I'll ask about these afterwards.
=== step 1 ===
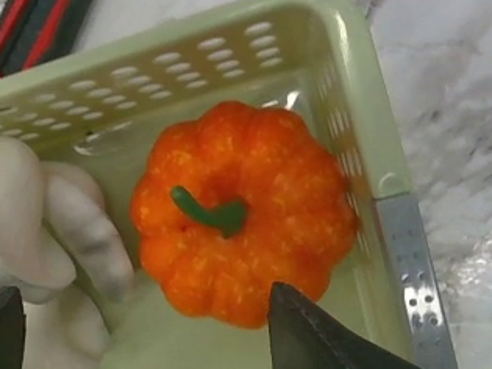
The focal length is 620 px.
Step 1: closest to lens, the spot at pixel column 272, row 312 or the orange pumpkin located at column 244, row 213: the spot at pixel column 272, row 312
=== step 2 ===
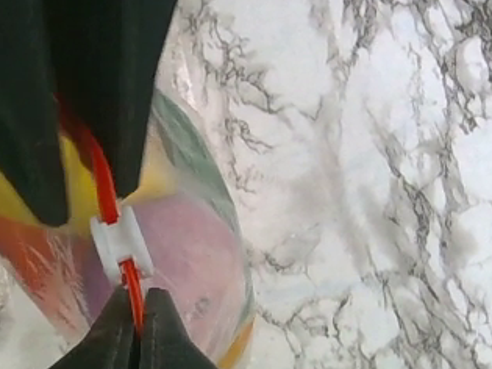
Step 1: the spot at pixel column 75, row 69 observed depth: 7.3 inches
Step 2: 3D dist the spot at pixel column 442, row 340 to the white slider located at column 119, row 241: 13.0 inches
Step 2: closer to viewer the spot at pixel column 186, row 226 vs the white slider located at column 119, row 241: the white slider located at column 119, row 241
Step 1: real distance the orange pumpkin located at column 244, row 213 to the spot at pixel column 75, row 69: 2.8 inches
